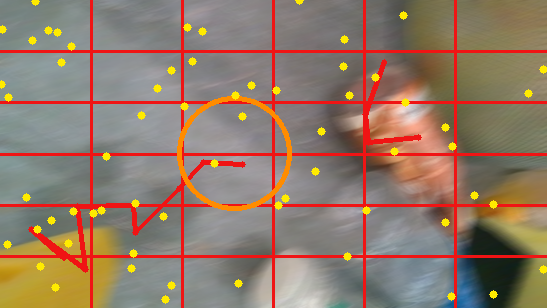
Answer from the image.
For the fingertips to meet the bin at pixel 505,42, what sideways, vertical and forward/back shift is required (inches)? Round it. right: 6 in, up: 0 in, forward: 7 in
